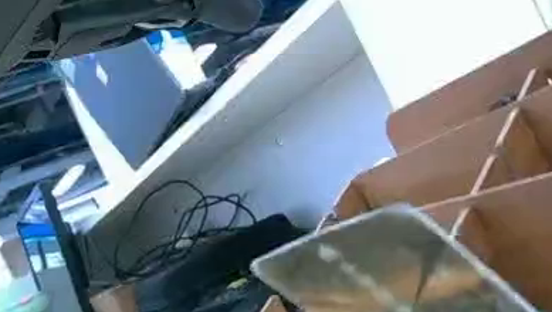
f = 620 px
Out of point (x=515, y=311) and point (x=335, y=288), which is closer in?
point (x=515, y=311)
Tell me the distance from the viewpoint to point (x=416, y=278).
9.7 cm
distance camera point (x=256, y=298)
54.1 cm
